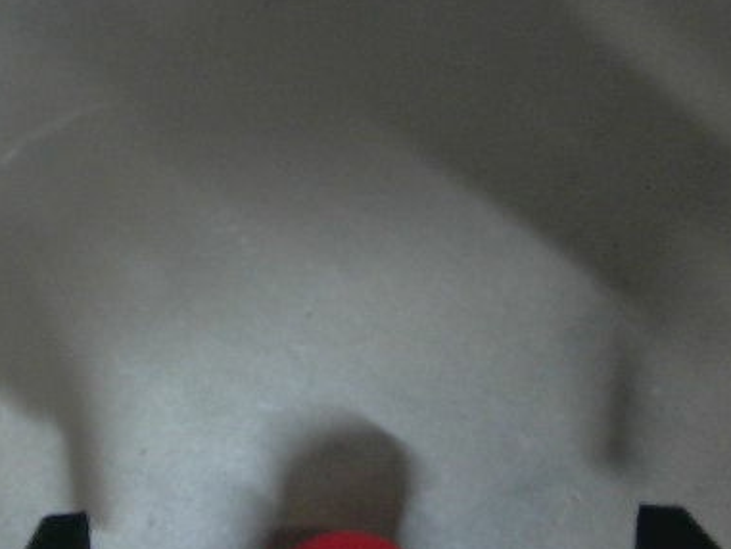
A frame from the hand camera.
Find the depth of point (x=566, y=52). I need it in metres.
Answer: 0.137
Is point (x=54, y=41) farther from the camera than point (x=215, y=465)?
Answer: No
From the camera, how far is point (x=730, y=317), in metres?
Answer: 0.155
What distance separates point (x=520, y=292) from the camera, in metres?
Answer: 0.149
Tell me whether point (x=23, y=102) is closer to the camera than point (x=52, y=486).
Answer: Yes
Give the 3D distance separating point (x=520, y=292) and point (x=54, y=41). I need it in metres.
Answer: 0.084
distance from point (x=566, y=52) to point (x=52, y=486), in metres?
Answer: 0.110
